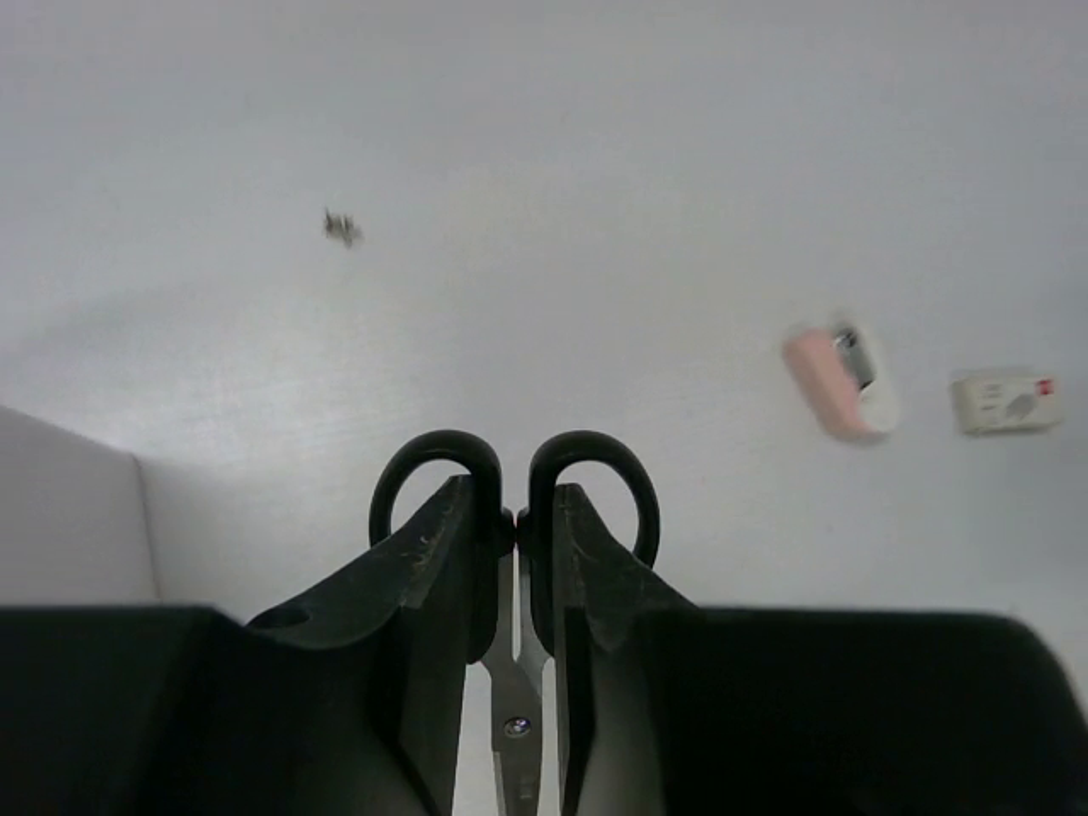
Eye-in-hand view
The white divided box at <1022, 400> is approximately 3.3 centimeters in width.
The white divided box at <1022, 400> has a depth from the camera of 36.8 centimeters.
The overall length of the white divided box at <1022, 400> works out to 5.7 centimeters.
